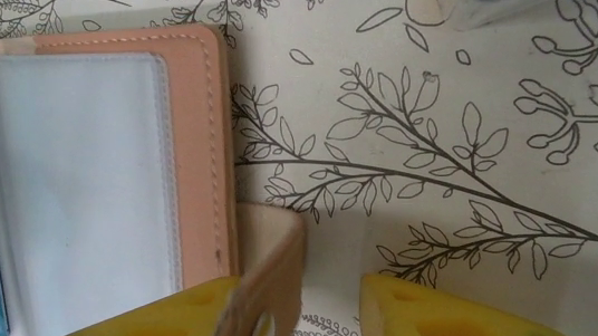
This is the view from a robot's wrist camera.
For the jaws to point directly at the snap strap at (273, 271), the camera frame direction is up.
